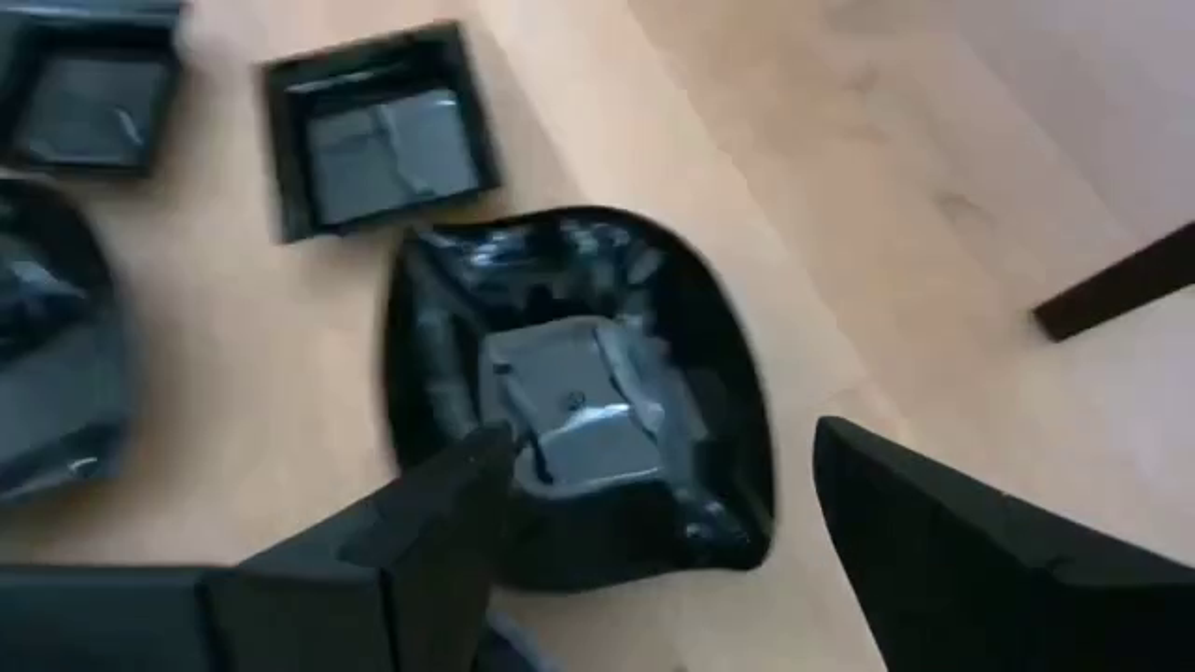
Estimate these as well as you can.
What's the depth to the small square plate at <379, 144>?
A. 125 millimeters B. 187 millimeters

B.

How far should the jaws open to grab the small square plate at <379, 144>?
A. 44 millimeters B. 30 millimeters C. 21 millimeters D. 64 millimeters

D.

